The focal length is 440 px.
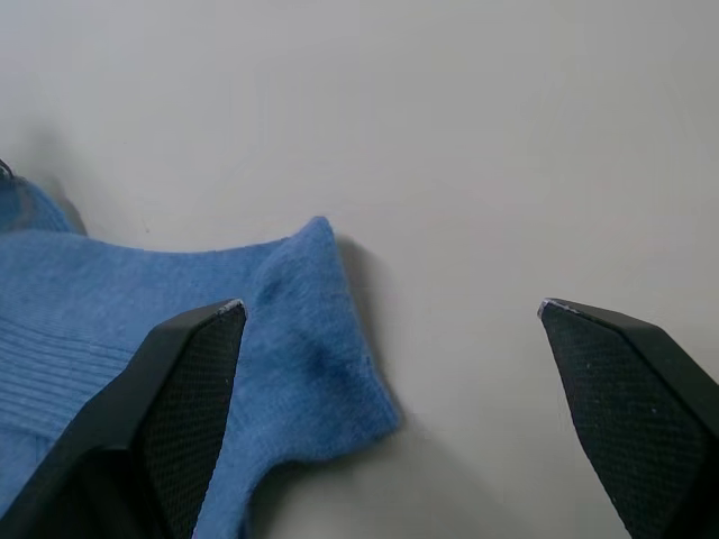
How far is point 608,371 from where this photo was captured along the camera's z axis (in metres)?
0.076

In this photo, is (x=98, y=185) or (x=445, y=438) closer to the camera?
(x=445, y=438)

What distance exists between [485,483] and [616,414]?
4.2 centimetres

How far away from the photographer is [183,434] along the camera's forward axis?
6.8 cm

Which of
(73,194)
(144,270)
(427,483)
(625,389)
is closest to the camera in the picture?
(625,389)

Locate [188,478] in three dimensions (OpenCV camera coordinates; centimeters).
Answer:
(-2.7, 3.4, 6.9)

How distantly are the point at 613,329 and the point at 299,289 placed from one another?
0.251 ft

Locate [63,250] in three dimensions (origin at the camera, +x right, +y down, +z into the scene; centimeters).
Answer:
(-11.6, -0.6, 16.9)

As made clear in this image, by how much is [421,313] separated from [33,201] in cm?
18.2

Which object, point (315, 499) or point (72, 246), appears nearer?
point (315, 499)

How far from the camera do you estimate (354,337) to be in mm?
118

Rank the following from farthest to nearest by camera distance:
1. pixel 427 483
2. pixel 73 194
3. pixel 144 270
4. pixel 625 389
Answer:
pixel 73 194
pixel 144 270
pixel 427 483
pixel 625 389

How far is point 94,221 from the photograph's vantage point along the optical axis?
20.4 centimetres

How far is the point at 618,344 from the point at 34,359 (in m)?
0.175

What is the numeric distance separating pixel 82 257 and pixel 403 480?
0.466 ft

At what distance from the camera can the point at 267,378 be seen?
0.386 feet

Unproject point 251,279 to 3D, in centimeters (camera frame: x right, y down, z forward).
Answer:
(-3.3, 0.4, 13.3)

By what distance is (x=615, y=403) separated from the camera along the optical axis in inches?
2.92

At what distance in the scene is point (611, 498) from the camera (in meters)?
0.078

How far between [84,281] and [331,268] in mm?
103

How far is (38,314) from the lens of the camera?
0.523 ft

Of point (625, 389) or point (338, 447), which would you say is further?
point (338, 447)

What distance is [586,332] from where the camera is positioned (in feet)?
0.271
